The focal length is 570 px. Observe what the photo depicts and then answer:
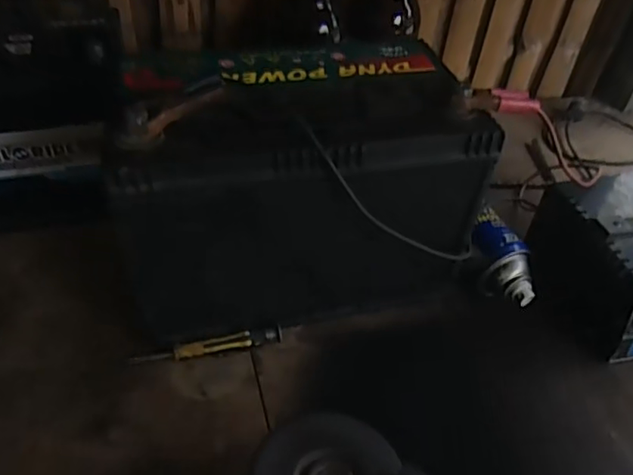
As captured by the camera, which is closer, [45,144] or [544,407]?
[544,407]

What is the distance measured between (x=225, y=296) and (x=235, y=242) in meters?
0.06

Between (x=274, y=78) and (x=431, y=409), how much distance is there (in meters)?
0.31

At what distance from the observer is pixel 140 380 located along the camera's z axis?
0.49m

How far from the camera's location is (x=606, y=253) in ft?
1.73

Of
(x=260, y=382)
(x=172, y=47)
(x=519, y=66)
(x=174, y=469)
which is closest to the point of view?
(x=174, y=469)

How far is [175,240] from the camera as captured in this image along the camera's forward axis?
451 mm

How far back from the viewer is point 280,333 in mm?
520

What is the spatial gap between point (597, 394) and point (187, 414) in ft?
1.20

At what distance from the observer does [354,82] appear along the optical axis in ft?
1.60

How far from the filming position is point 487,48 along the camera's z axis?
2.765ft

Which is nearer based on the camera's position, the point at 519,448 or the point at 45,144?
the point at 519,448

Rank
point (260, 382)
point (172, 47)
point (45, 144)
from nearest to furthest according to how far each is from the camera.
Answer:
point (260, 382), point (45, 144), point (172, 47)

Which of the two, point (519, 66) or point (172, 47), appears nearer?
point (172, 47)

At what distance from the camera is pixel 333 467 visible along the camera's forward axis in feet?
1.17

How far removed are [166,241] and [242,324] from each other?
4.81 inches

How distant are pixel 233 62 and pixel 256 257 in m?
0.17

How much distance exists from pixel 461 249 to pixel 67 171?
0.40 metres

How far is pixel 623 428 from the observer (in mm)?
494

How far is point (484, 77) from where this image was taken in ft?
2.86

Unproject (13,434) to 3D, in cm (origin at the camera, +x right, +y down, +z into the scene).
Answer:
(-23.8, 15.5, 44.7)

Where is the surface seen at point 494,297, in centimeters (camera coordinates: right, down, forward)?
(17.7, 5.9, 56.7)

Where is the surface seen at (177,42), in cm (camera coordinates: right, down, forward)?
(-17.1, -23.9, 69.9)
